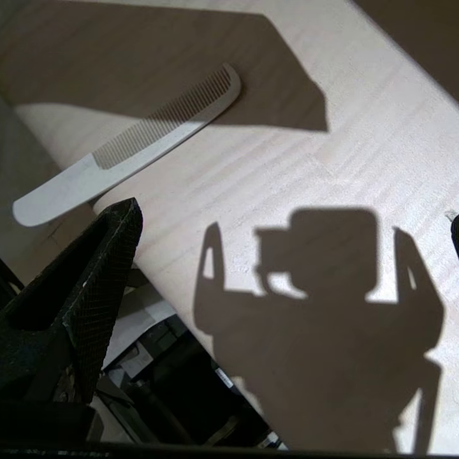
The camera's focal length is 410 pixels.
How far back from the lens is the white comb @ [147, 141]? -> 24.4cm
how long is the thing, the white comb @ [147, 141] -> 15.8cm
